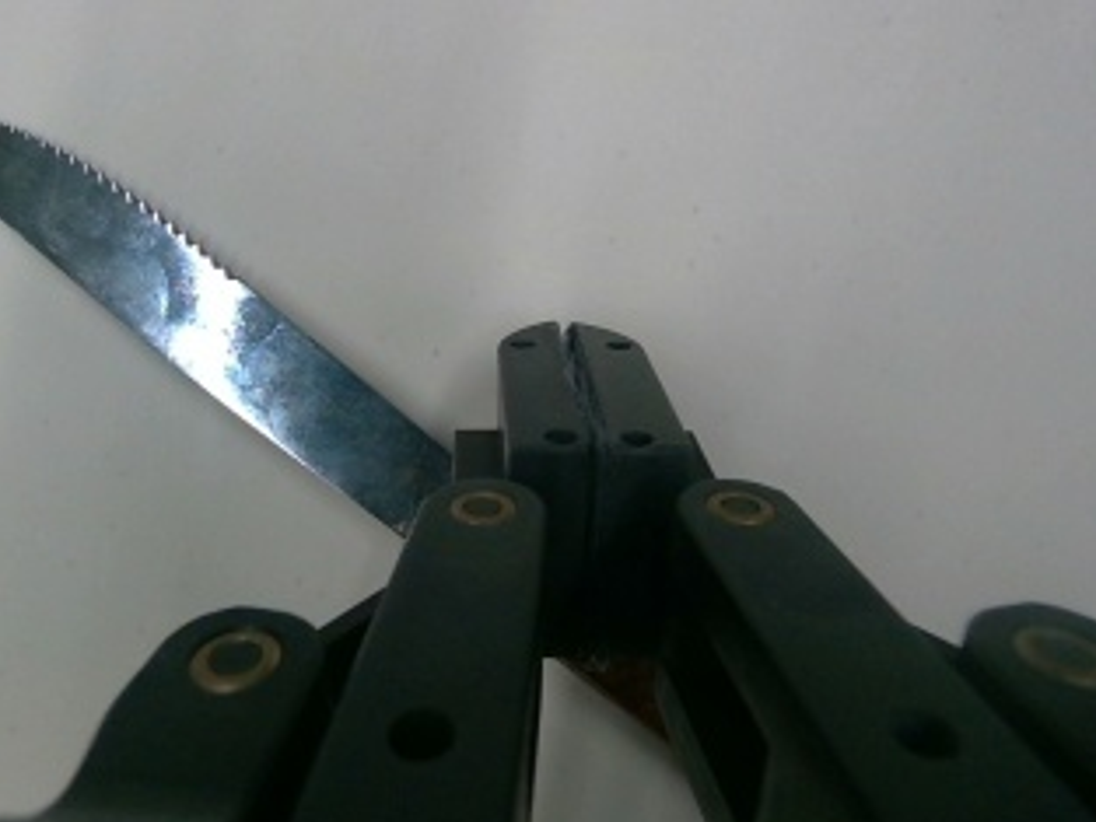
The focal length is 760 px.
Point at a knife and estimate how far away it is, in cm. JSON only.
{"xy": [204, 316], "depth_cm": 11.0}
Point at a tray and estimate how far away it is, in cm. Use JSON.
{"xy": [905, 211], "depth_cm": 11.1}
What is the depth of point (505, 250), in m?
0.110
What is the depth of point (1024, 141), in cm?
11.1
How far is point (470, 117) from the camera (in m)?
0.110
